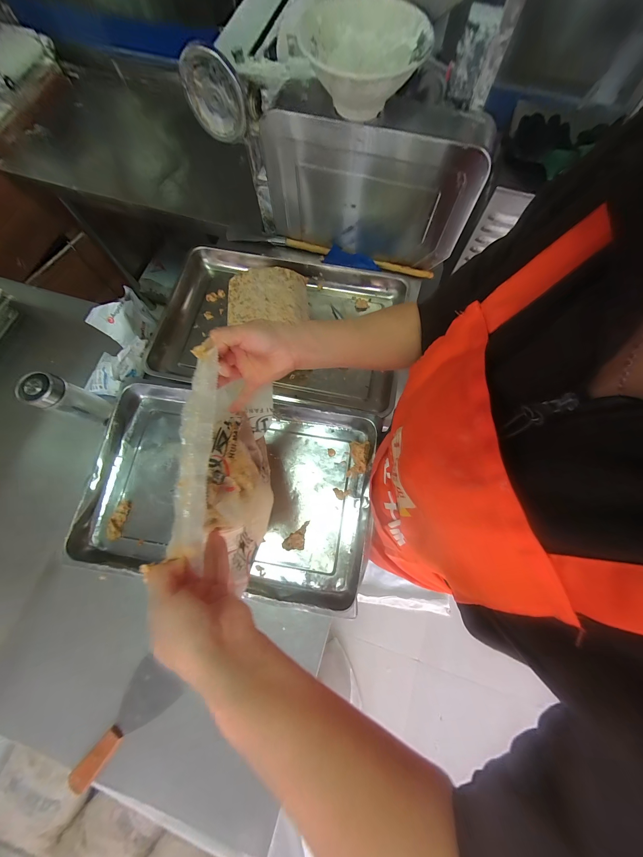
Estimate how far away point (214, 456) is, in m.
0.305
